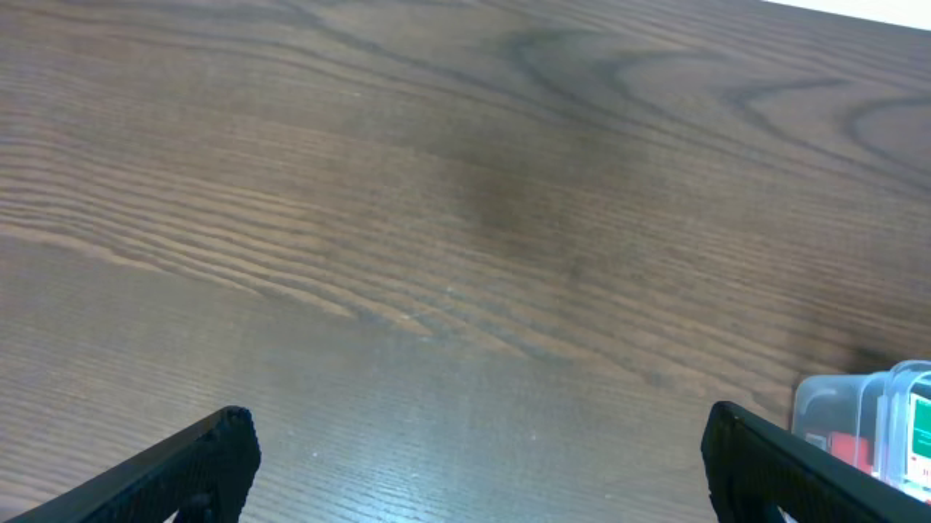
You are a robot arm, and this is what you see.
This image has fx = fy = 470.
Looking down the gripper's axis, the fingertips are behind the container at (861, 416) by 15 cm.
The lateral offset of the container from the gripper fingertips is 25 cm right.
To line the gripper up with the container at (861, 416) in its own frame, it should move 25 cm right and 15 cm down.
